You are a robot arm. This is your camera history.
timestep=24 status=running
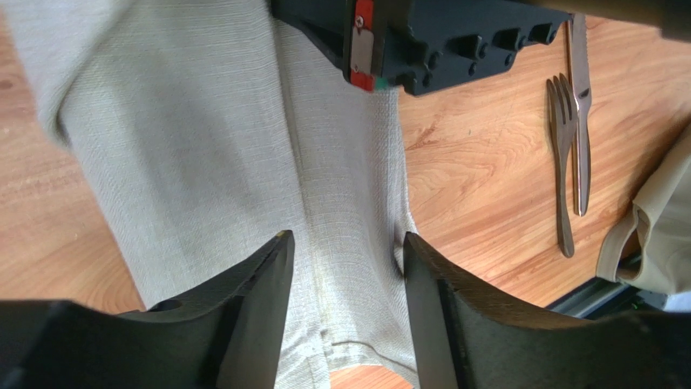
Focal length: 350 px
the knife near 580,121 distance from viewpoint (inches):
10.7
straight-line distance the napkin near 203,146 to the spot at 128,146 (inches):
1.1
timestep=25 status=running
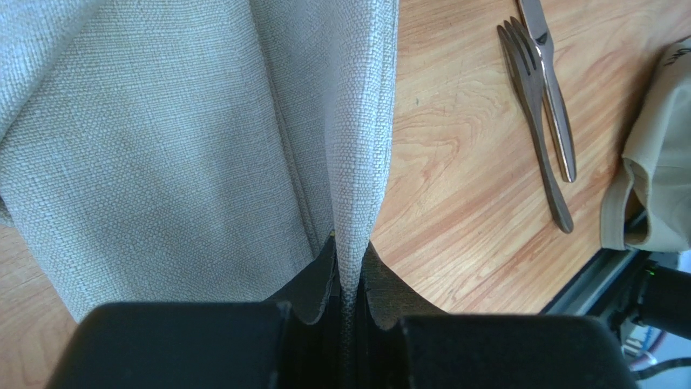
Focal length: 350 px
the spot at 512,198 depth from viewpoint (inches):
9.4
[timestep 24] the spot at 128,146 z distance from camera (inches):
5.6
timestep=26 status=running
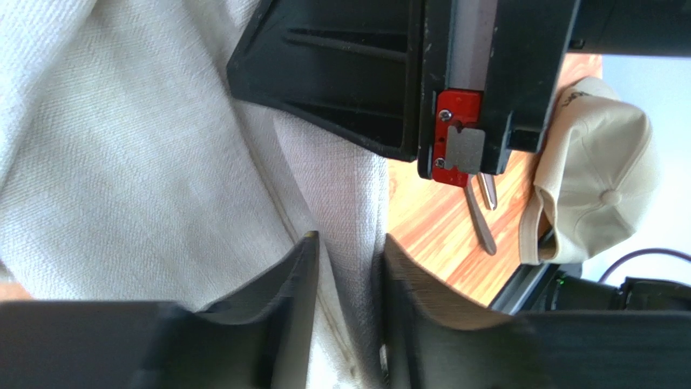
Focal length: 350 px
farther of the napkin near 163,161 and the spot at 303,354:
napkin near 163,161
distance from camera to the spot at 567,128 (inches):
13.2
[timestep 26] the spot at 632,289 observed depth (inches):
13.8
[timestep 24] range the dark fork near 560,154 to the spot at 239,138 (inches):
9.5
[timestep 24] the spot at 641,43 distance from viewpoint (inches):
11.3
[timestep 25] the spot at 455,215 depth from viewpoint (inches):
8.3
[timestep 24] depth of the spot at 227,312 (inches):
2.7
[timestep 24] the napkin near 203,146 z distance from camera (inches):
6.2
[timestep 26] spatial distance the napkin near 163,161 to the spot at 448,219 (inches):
8.0
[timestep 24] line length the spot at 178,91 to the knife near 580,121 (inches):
11.1
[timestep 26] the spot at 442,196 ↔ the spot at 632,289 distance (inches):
10.0
